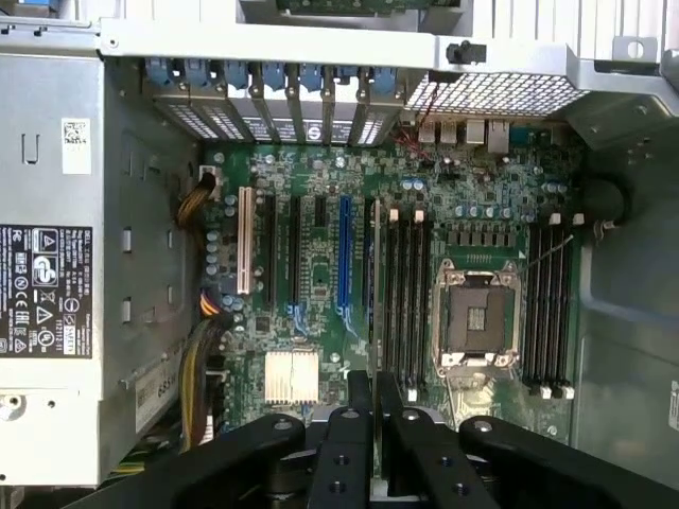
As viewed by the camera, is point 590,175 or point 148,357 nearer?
point 148,357

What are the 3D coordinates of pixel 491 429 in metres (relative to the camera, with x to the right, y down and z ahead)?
(0.036, 0.040, 0.098)

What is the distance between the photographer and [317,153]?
1.141ft

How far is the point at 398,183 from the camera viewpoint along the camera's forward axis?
350 mm

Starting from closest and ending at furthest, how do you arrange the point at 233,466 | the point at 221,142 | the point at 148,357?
the point at 233,466
the point at 148,357
the point at 221,142

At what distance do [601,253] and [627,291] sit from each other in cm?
4.0

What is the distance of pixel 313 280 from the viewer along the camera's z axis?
0.35 m

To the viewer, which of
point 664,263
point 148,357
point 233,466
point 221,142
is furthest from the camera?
point 221,142

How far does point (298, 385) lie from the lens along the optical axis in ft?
1.15

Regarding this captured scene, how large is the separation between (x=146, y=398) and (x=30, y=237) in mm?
119

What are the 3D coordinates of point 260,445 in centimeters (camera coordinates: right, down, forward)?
(-1.7, 4.1, 9.0)

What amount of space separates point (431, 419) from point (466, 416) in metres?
0.29

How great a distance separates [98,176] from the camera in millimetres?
198

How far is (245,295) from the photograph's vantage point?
0.35 meters

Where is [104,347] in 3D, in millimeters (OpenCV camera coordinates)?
(-116, 43, 205)

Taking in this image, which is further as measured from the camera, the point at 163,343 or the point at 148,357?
the point at 163,343

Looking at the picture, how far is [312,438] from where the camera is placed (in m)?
0.10

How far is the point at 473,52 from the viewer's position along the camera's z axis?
7.82 inches

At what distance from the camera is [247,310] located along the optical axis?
0.35 m

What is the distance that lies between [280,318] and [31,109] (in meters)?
0.22

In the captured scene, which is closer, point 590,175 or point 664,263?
point 664,263

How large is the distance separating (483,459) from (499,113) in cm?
26.8

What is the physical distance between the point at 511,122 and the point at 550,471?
0.998 ft
